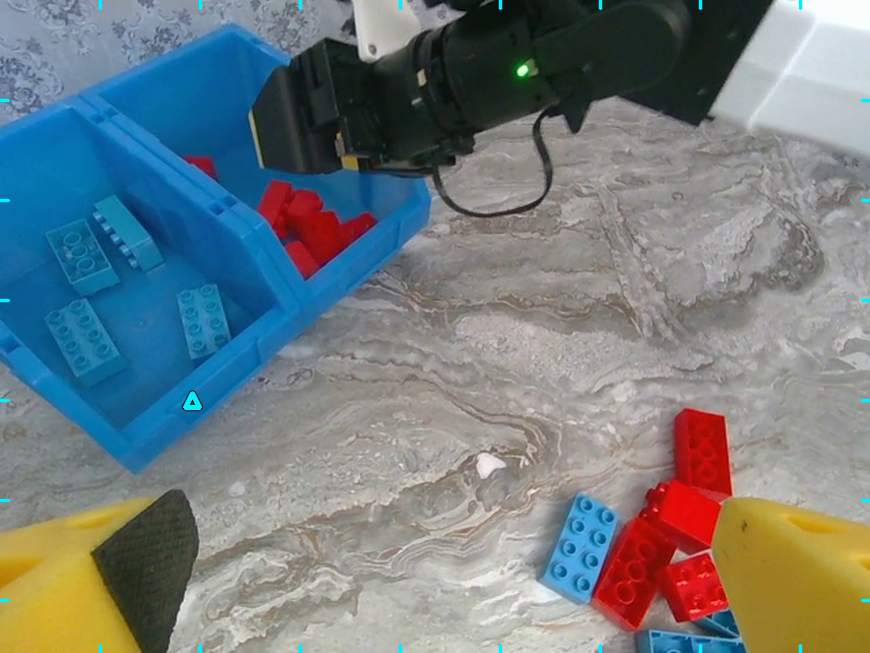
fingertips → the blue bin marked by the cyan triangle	12.1 in
